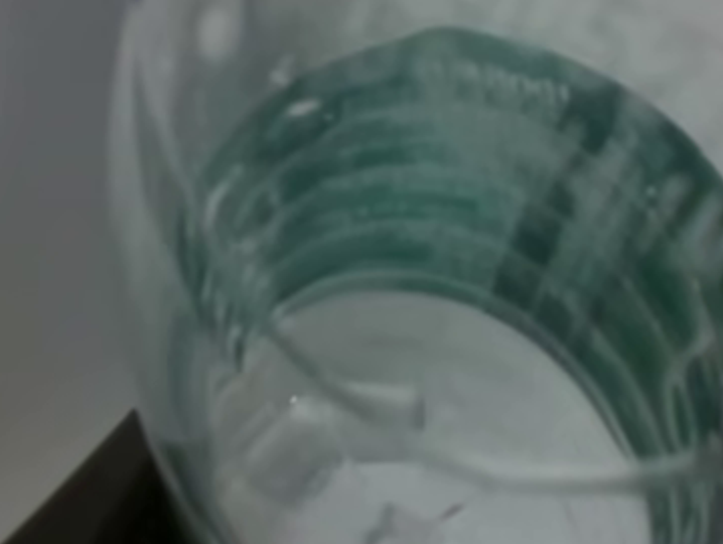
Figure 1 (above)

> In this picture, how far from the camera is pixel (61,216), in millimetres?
245
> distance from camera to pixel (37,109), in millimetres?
252
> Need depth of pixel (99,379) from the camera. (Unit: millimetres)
234
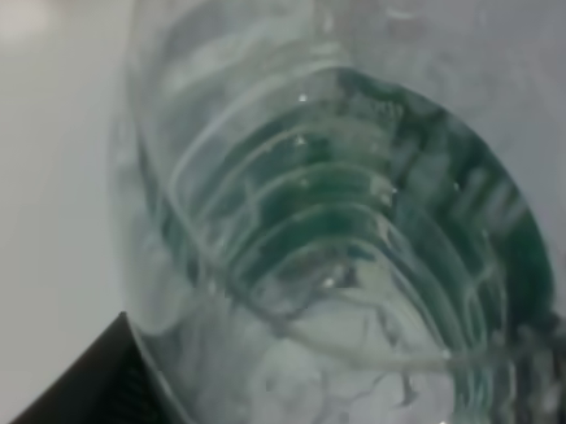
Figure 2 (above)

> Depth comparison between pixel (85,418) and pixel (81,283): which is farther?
pixel (81,283)
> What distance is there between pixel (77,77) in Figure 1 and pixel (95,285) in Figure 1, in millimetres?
46
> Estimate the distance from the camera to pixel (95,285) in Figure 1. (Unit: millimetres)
240
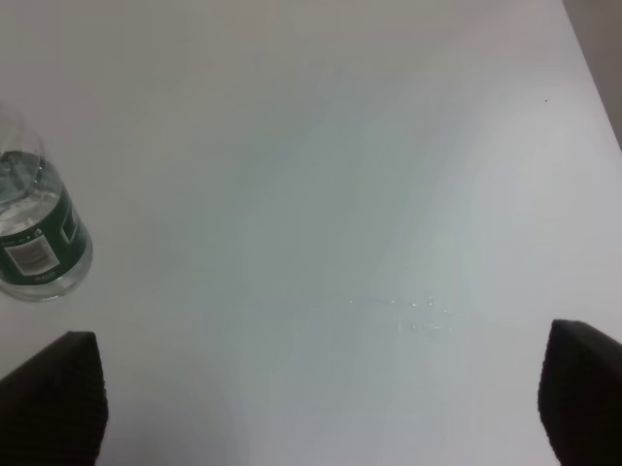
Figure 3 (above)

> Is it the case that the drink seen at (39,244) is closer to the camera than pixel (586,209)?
Yes
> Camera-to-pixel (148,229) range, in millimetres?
405
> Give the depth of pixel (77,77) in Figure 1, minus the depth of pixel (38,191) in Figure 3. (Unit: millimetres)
-54
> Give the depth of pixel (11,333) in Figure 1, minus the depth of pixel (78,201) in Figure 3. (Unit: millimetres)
-182
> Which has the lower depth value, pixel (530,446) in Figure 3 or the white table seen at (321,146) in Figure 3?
pixel (530,446) in Figure 3
